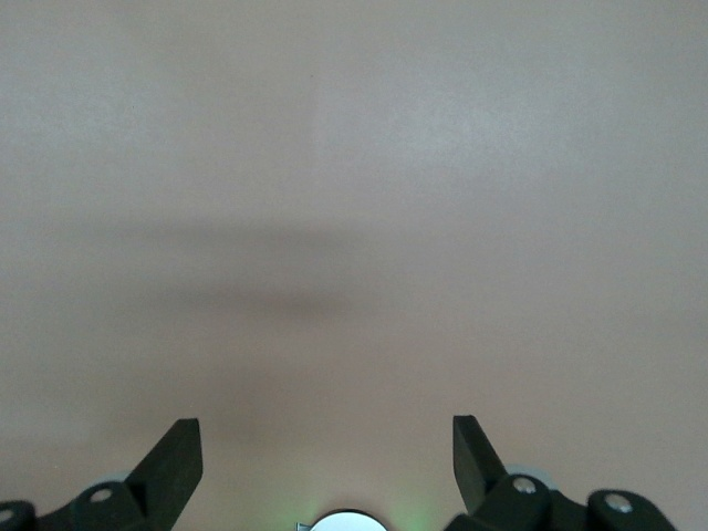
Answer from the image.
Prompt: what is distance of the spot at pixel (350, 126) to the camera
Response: I'd say 22.5 inches.

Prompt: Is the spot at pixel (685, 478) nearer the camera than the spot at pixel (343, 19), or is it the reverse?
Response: Should be the spot at pixel (343, 19).

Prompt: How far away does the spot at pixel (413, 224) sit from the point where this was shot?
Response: It's roughly 23.3 inches from the lens.

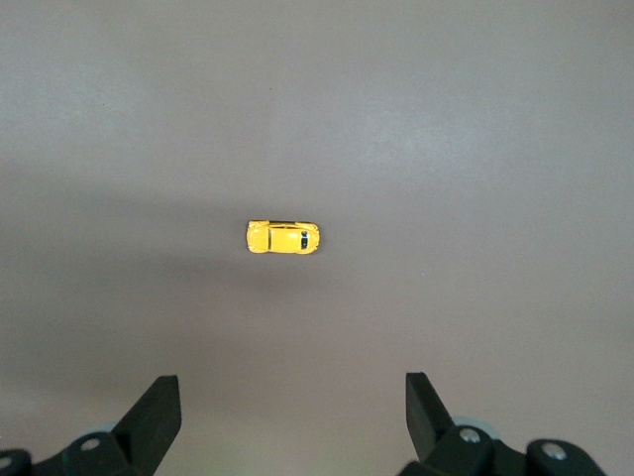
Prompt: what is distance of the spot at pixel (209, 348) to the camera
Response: I'd say 24.3 inches.

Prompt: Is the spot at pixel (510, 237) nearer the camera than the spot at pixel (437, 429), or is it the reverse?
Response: Should be the spot at pixel (437, 429).

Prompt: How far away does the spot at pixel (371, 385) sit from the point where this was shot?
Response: It's roughly 24.1 inches from the lens.

